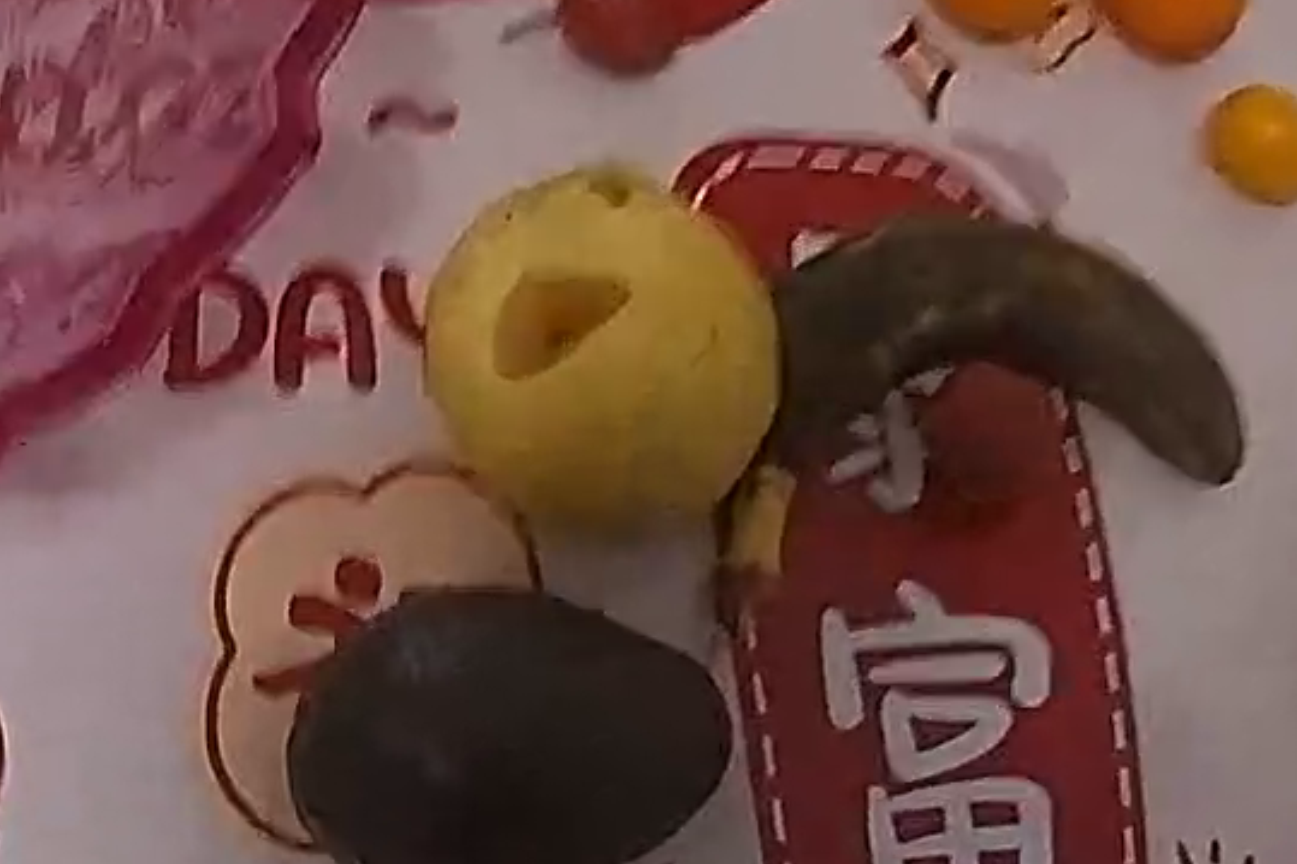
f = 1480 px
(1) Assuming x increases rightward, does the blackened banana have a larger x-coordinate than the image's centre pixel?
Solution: yes
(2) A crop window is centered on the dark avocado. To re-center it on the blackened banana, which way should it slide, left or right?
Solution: right
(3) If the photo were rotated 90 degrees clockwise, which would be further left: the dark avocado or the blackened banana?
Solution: the dark avocado
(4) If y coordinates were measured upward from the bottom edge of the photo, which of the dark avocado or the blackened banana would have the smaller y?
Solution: the dark avocado
